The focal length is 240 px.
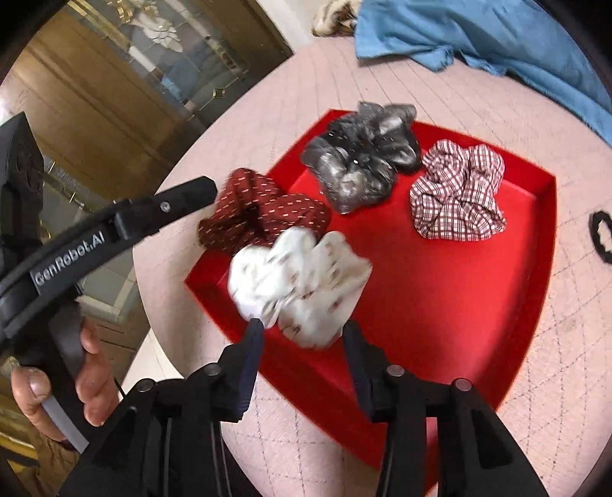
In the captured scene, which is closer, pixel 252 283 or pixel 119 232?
pixel 119 232

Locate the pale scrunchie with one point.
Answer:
[298,283]

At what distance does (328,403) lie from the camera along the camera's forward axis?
0.13m

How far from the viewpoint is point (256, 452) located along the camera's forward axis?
0.467 ft

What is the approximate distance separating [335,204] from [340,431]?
0.15 m

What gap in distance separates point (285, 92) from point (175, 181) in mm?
291

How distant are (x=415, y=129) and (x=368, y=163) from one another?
7.1 centimetres

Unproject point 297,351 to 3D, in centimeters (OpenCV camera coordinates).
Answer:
(-0.4, 6.2, 16.0)

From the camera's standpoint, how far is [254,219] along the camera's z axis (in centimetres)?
17.9

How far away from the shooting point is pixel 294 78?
0.39 metres

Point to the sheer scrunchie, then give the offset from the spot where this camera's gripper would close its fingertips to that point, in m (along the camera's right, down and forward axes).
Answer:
(360, 153), offset (0.044, -0.123, 0.036)

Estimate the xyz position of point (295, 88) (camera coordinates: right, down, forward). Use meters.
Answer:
(-0.014, -0.344, 0.365)

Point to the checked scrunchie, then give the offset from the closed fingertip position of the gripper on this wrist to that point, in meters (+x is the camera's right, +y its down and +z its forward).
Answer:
[459, 191], offset (0.106, -0.086, -0.001)

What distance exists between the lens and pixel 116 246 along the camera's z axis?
6.4 cm

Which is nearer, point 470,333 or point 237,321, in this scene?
point 470,333

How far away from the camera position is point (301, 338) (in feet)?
0.44

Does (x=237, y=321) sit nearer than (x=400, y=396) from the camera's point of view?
No

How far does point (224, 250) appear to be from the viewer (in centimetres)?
17.5

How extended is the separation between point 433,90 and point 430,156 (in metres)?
0.19

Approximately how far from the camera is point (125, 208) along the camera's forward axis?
0.07 meters

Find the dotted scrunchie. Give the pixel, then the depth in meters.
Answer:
(260, 210), 0.179 meters

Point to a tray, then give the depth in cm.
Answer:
(440, 306), 13.1 cm
